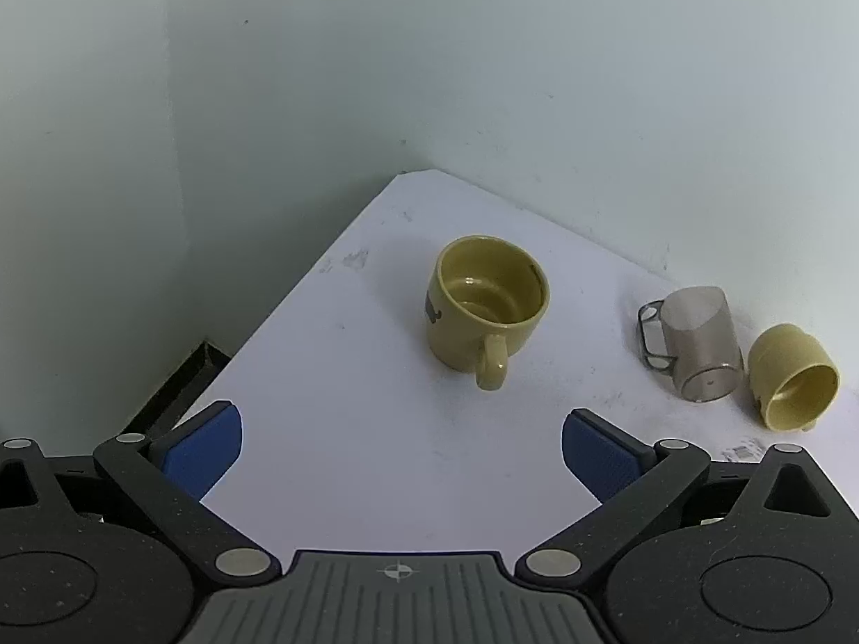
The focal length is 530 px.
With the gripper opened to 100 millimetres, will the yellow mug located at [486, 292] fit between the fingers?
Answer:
Yes.
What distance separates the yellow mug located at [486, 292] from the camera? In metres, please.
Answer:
Around 0.418 metres.
